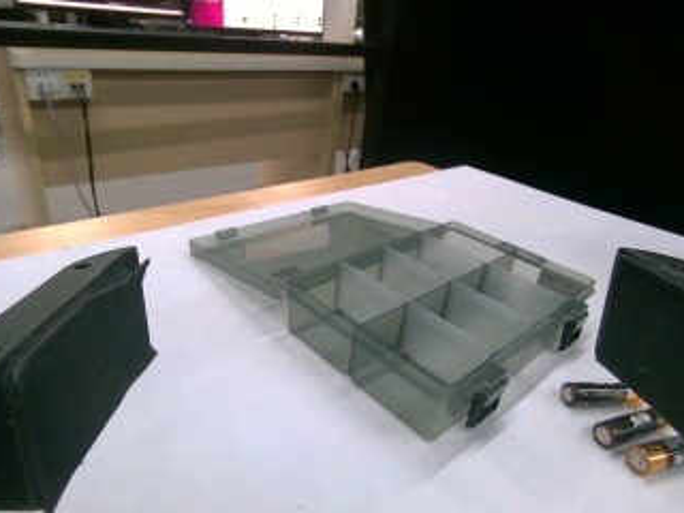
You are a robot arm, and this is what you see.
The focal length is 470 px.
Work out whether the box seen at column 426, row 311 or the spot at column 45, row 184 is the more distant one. the spot at column 45, row 184
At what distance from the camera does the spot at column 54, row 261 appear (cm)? 37.8 cm
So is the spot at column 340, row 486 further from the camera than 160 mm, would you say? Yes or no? yes
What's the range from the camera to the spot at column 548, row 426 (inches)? 10.8 in
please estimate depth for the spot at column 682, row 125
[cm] 86.1 cm
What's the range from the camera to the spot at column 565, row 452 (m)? 0.258 m
